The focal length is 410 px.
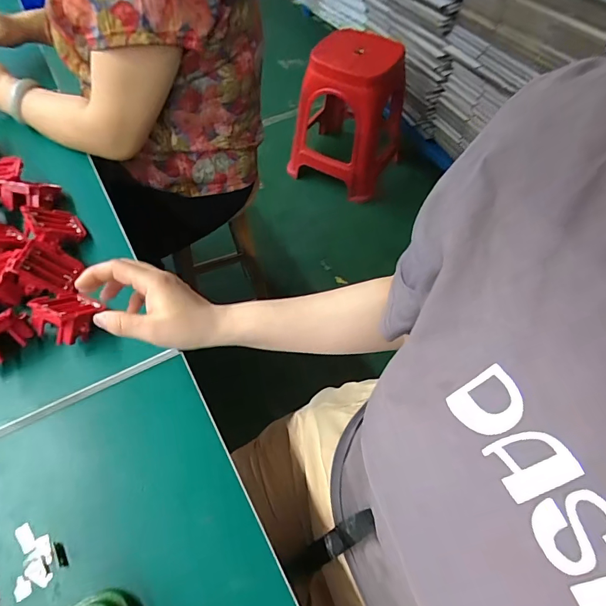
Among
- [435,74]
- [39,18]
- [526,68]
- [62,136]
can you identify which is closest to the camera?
[62,136]

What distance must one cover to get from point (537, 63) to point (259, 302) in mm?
1332

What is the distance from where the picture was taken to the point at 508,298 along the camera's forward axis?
0.716ft

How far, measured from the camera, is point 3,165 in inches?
22.22

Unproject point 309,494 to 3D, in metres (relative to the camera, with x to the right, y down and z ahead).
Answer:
(0.008, 0.229, 0.486)

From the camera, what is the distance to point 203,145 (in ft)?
2.32

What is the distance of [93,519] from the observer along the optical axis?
0.37 m

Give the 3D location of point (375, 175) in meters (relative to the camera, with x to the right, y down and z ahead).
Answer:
(0.302, -0.531, 1.689)

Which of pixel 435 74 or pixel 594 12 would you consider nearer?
pixel 594 12

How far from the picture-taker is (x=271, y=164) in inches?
81.72

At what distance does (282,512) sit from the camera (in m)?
0.51

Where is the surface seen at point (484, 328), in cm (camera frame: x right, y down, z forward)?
(10.2, 1.4, 22.8)

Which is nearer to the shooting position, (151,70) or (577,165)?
(577,165)

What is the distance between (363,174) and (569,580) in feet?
5.30

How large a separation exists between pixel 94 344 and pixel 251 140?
1.724 ft

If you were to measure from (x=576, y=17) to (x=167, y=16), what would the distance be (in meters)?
1.25

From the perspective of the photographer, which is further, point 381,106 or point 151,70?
point 381,106

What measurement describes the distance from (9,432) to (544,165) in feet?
1.64

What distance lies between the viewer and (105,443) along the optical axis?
0.40 meters

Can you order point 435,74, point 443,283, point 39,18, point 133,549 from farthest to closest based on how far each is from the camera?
point 435,74
point 39,18
point 133,549
point 443,283

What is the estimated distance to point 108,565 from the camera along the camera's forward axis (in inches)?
14.00

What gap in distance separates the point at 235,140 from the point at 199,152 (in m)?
0.08

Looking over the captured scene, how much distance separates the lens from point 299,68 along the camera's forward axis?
259.5cm
